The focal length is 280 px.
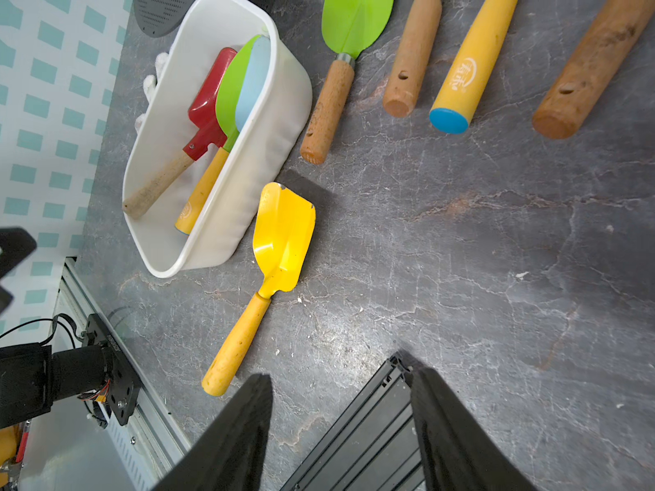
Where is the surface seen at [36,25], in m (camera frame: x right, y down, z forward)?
(-0.502, -0.356, 0.492)

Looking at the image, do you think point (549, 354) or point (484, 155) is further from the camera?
point (484, 155)

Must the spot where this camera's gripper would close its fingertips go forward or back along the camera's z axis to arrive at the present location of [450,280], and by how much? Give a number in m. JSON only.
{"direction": "forward", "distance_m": 0.090}

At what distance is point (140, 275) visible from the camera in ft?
1.44

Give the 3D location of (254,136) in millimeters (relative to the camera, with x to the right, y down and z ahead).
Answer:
(-62, -88, 238)

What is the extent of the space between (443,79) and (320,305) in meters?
0.20

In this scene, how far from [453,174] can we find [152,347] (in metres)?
0.44

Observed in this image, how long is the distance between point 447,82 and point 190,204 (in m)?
0.28

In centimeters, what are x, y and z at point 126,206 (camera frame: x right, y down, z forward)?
(-22.4, -4.2, 32.0)

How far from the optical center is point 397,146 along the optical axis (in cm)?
21.3

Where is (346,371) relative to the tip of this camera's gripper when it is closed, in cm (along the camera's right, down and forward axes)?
(1.0, 4.9, 13.3)

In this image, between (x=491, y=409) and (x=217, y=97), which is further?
(x=217, y=97)

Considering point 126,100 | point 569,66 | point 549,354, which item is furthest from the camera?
point 126,100

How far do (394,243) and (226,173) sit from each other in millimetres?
152

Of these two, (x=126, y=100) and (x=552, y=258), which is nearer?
(x=552, y=258)

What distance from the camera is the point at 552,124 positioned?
13.7 cm

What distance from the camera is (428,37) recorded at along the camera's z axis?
0.599 feet

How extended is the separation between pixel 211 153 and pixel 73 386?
1.188 feet

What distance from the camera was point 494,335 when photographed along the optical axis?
17.1cm

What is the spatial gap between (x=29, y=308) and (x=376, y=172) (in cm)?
80.0

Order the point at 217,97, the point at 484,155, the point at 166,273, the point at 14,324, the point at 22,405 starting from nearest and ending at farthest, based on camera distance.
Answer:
the point at 484,155
the point at 166,273
the point at 217,97
the point at 22,405
the point at 14,324

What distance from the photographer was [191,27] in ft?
0.94

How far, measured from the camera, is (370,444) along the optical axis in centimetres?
19.4

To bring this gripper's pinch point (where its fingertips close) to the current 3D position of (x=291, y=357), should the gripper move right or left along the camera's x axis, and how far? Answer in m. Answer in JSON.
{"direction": "left", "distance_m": 0.038}

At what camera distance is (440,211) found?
19.3 cm

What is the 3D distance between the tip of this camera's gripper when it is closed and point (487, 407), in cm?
13.0

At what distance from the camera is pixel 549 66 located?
16.0 centimetres
